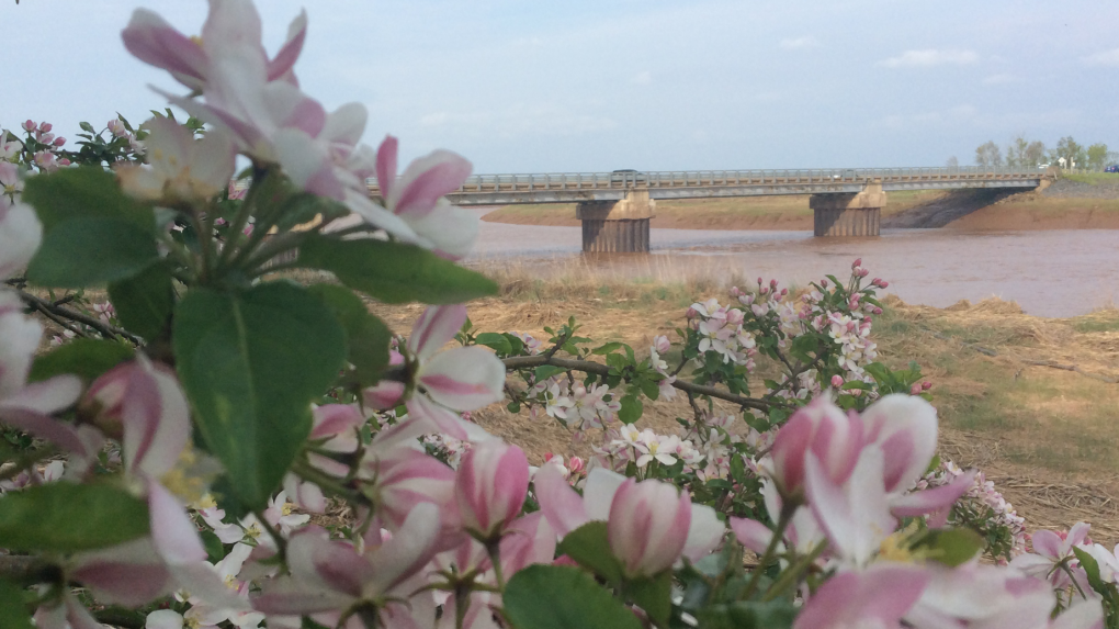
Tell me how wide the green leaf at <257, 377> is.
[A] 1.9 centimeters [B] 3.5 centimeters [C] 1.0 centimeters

[B] 3.5 centimeters

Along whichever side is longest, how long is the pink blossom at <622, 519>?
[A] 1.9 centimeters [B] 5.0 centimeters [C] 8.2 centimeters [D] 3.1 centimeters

[B] 5.0 centimeters

